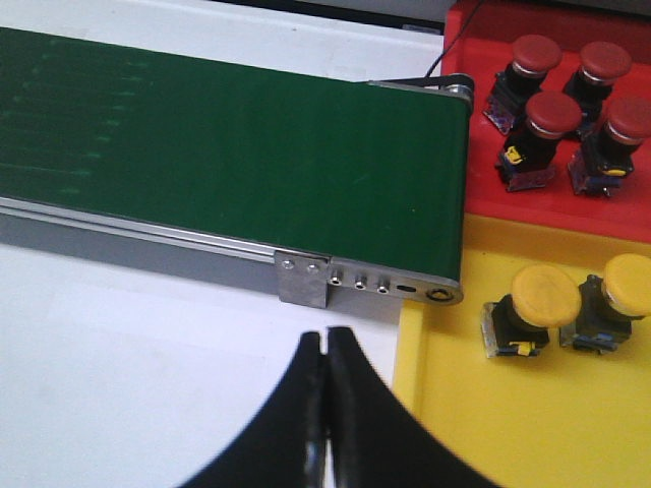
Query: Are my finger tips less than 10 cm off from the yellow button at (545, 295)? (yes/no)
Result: no
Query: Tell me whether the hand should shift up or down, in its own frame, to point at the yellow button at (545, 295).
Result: down
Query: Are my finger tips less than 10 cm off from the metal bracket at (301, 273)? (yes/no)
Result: no
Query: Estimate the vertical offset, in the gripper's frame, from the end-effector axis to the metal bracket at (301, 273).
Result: 6.3 cm down
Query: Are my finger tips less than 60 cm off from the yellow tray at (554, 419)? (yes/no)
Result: yes
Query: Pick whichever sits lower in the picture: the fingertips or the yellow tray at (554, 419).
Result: the yellow tray at (554, 419)
